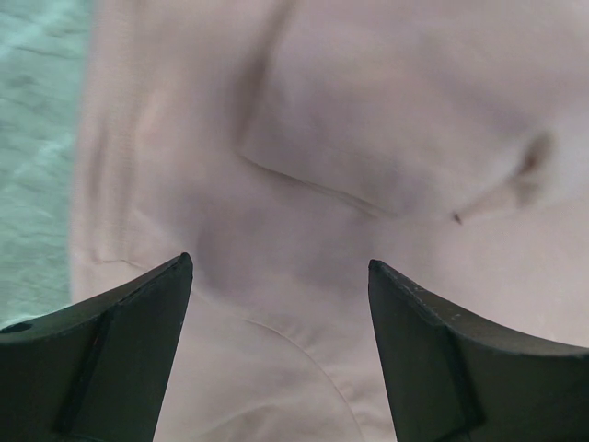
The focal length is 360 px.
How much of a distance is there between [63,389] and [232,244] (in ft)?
0.388

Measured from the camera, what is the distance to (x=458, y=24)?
146 mm

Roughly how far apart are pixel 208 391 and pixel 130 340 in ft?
0.508

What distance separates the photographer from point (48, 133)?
0.505 ft

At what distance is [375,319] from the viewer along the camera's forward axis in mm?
140

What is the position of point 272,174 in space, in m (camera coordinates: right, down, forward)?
(-0.010, -0.023, 0.169)

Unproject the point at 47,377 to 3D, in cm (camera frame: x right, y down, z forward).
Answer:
(-4.4, 2.8, 6.4)

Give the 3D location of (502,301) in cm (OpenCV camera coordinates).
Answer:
(12.5, 4.7, 21.3)

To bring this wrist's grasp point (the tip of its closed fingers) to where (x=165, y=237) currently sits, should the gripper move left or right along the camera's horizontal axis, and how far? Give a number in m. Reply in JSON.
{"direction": "left", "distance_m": 0.058}

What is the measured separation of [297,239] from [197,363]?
4.05 inches

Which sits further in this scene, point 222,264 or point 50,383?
point 222,264

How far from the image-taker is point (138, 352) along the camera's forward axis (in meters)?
0.101

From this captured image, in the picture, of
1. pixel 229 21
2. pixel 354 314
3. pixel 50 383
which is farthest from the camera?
pixel 354 314

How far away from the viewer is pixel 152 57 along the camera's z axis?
0.144 meters

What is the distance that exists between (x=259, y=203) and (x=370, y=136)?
61 millimetres

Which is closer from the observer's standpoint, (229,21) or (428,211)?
(229,21)

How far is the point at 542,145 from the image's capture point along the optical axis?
0.170 m

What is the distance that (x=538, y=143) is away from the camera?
170mm

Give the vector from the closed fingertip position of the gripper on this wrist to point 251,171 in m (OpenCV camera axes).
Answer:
(-0.013, -0.042, 0.019)

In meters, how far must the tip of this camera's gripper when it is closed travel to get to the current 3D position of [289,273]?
0.046

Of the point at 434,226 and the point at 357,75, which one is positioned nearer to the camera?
the point at 357,75

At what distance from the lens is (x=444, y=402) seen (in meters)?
0.074

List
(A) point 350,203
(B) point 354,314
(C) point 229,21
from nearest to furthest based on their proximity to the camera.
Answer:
(C) point 229,21 → (A) point 350,203 → (B) point 354,314

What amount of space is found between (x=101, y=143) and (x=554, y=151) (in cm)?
21.1

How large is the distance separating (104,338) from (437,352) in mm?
75

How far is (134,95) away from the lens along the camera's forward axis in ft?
0.492

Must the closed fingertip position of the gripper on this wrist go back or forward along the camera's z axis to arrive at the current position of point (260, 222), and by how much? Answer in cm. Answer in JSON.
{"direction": "forward", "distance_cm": 3.1}
